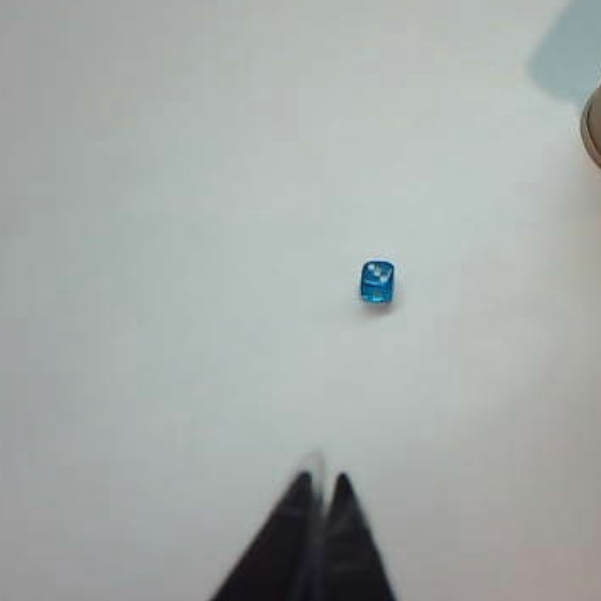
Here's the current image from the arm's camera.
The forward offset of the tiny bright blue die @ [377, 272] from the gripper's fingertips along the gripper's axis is 15.9 centimeters.
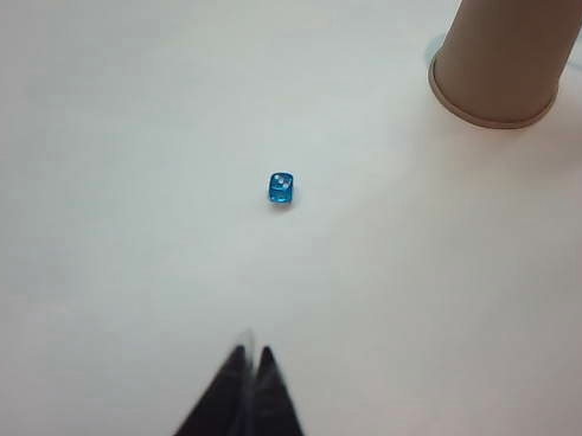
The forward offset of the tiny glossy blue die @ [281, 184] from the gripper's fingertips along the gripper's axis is 15.8 centimeters.
